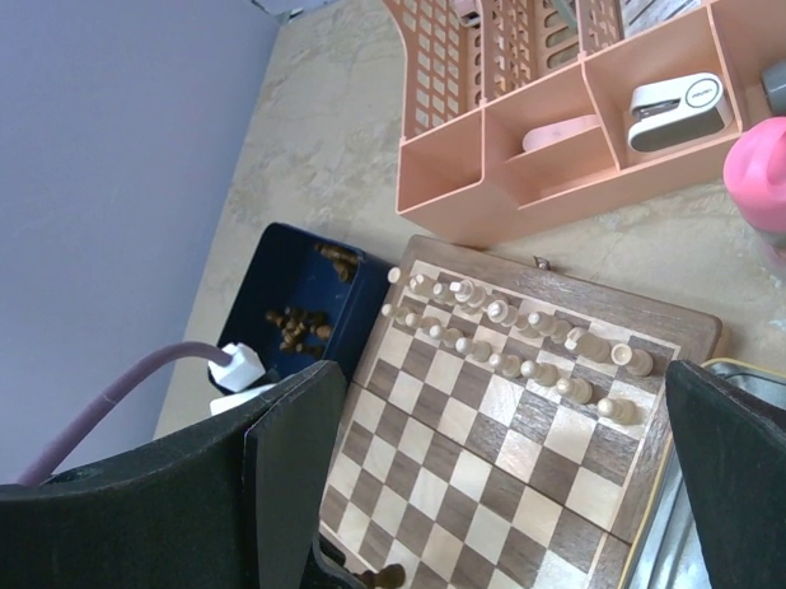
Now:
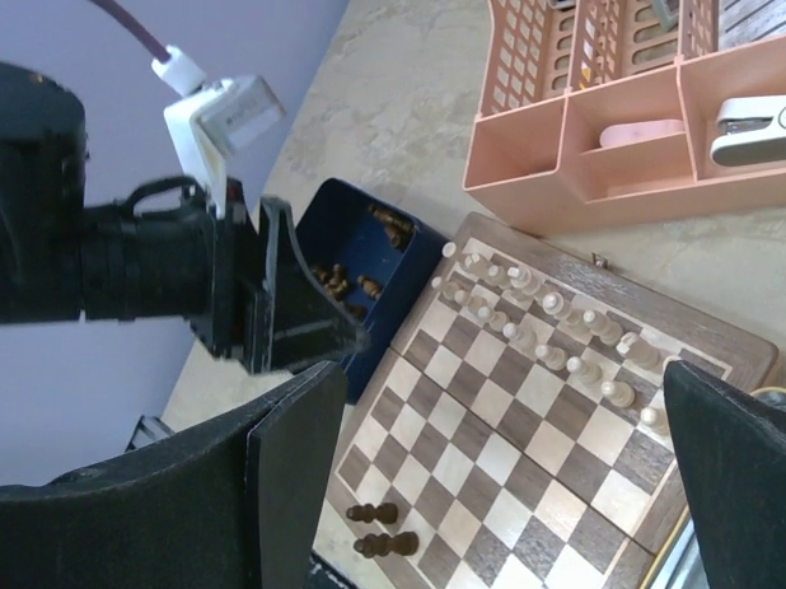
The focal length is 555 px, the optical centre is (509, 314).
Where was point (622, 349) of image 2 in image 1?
[570, 345]
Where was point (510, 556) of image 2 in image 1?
[495, 571]
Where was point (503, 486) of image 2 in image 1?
[478, 502]
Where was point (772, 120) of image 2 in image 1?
[680, 101]
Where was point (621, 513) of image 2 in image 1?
[595, 509]
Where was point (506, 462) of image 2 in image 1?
[479, 477]
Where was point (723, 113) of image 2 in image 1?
[634, 102]
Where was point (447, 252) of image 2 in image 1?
[392, 278]
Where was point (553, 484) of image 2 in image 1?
[527, 491]
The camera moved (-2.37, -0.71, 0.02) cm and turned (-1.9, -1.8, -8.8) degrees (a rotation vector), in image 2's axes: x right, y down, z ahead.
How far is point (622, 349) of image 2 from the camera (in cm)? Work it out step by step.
Same point in image 1: (570, 345)
Lens distortion: small
With the camera's turn undone = (570, 345) rotated by (1.9, 1.8, 8.8) degrees = (583, 337)
Parallax in x = 583 - 622 = -39 px
Pixels from centre = 583 - 509 = 74 px
Depth = (focal length · move right - pixels from centre · move ahead) / parallax = (555 · (-2.37) - 74 · 0.02) / (-39) = (-1315.35 - 1.48) / (-39) = -1316.83 / (-39) = 33.8 cm
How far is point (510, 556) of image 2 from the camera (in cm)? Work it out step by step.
Same point in image 1: (495, 571)
Lens distortion: small
With the camera's turn undone = (495, 571) rotated by (1.9, 1.8, 8.8) degrees = (475, 545)
Parallax in x = 475 - 510 = -35 px
Pixels from centre = 475 - 509 = -34 px
Depth = (focal length · move right - pixels from centre · move ahead) / parallax = (555 · (-2.37) - (-34) · 0.02) / (-35) = (-1315.35 - (-0.68)) / (-35) = -1314.67 / (-35) = 37.6 cm
